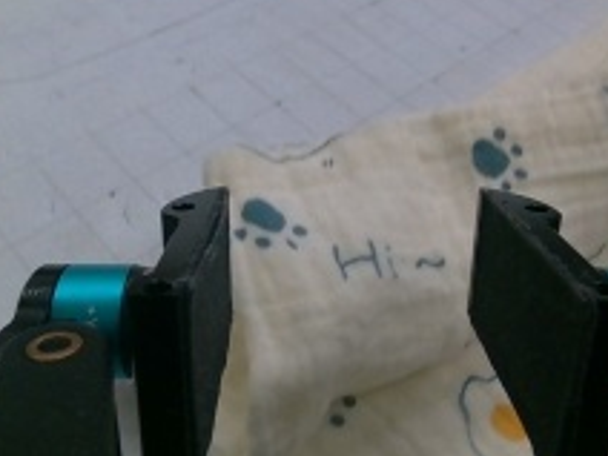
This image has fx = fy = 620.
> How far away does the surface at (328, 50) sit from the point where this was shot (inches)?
9.4 in.
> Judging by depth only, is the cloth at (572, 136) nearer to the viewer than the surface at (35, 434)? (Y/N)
N.
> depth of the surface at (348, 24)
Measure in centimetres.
25.1 cm.
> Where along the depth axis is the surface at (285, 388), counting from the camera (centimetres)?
12.1 cm.
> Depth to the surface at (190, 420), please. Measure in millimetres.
74 mm.
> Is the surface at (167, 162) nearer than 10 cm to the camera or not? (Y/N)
N.
